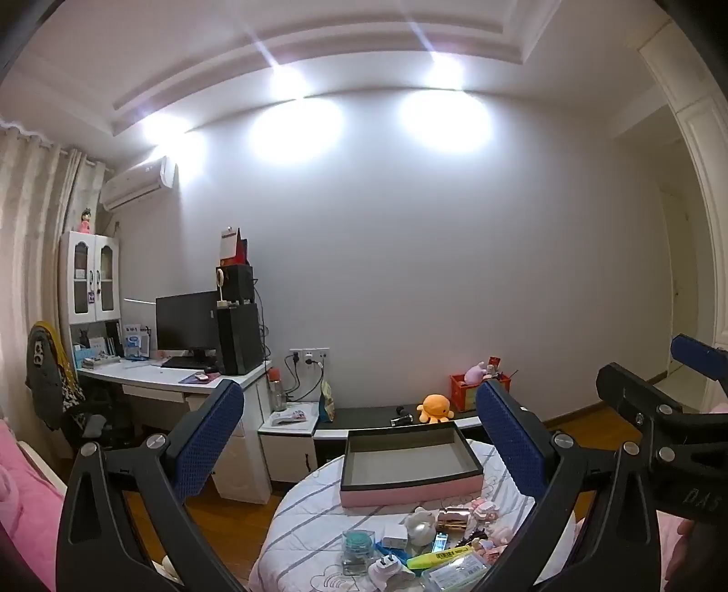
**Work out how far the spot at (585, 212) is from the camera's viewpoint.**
Approximately 152 cm.

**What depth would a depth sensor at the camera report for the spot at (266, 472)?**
Approximately 126 cm.

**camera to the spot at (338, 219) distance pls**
Approximately 162 cm.

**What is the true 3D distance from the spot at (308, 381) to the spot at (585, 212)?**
Approximately 234 cm.

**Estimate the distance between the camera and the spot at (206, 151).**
Approximately 167 cm.

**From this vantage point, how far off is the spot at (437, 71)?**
Approximately 137 cm.

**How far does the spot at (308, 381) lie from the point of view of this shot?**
Approximately 163 cm.

